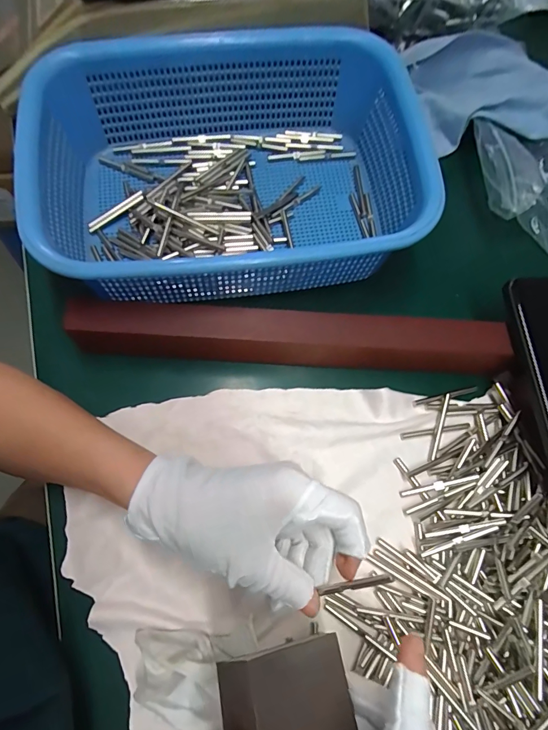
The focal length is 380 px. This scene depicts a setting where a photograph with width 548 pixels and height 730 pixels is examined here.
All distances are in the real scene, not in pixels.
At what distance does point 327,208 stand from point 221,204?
0.094 metres

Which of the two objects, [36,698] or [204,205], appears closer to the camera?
[36,698]

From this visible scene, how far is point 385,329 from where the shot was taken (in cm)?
27.7

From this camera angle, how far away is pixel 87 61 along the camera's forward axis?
1.021 ft

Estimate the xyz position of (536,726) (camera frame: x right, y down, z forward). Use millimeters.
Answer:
(151, 209, 193)

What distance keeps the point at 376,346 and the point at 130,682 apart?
0.272 metres

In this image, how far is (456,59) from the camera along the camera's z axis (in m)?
0.407

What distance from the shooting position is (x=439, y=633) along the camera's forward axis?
22.5 centimetres

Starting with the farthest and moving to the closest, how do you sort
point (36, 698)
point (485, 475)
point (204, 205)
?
point (204, 205) → point (485, 475) → point (36, 698)

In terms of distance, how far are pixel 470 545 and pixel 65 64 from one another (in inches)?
17.67

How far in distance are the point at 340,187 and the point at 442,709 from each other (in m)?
0.401

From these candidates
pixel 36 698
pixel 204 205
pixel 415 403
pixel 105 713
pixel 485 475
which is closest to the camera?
pixel 36 698

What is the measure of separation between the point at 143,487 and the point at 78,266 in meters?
0.142

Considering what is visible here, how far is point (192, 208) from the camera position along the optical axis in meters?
0.344

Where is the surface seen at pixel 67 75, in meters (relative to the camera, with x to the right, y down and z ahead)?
(-0.156, -0.211, 0.313)

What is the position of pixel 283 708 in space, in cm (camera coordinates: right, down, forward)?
(0.4, 15.7, 15.1)

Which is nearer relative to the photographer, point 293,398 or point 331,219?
point 293,398

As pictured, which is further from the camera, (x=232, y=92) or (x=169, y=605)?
(x=232, y=92)

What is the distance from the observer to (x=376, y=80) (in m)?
0.344

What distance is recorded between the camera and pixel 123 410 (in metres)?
0.279

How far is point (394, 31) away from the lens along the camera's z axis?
0.402 m

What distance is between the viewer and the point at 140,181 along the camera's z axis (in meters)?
0.360

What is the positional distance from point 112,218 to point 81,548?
0.867 ft
